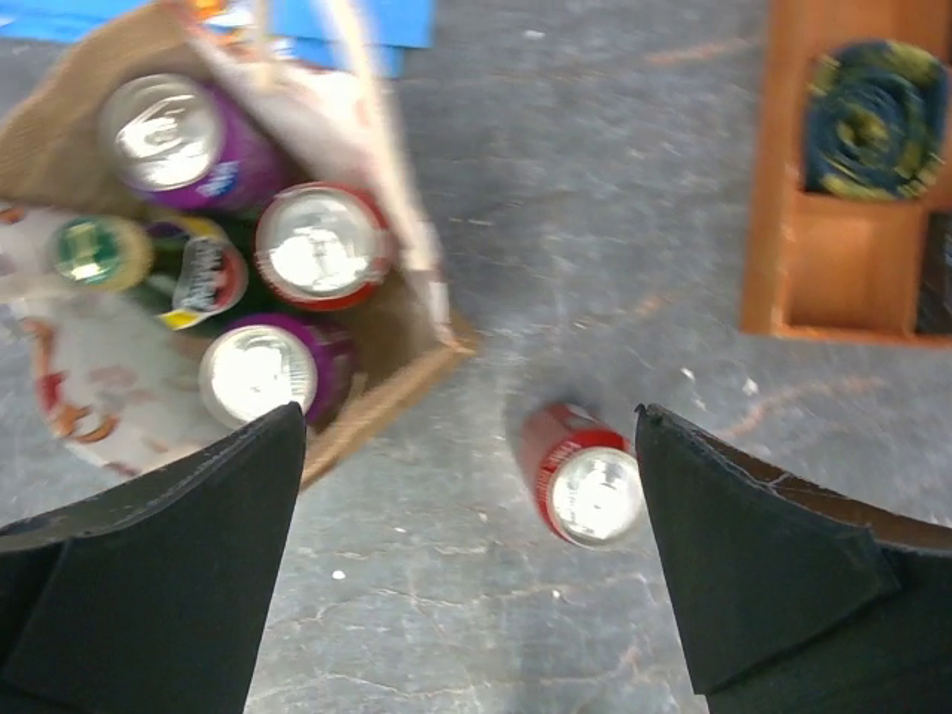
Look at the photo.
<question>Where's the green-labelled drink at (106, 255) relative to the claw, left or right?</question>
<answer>left</answer>
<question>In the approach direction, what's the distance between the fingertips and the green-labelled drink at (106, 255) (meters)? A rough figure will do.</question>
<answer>0.08 m</answer>
